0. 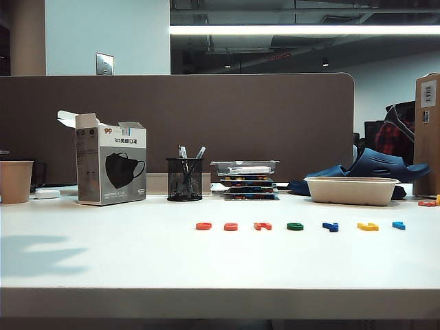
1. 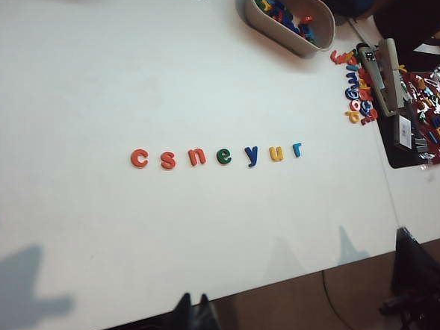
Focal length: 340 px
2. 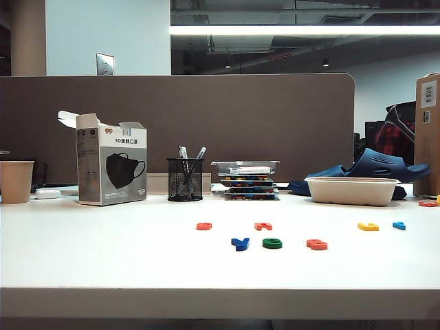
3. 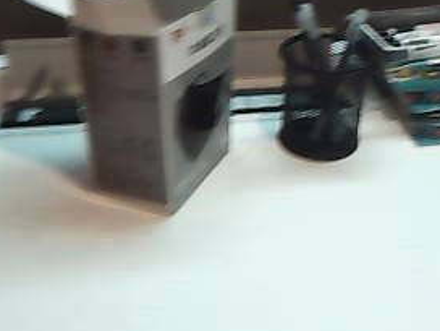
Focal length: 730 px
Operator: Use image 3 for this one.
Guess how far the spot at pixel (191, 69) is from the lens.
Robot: 60.6cm
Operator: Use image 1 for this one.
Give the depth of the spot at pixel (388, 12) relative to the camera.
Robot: 79.1cm
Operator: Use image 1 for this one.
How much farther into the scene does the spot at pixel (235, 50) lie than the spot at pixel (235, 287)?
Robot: 11.4cm
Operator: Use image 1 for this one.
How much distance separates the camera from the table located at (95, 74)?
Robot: 46.5cm
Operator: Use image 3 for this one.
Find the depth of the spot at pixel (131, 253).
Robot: 60.0cm
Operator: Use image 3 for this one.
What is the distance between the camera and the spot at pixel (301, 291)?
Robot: 55.8cm
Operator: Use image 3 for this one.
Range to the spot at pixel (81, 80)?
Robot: 60.4cm
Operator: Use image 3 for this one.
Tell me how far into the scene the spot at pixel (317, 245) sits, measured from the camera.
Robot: 60.3cm
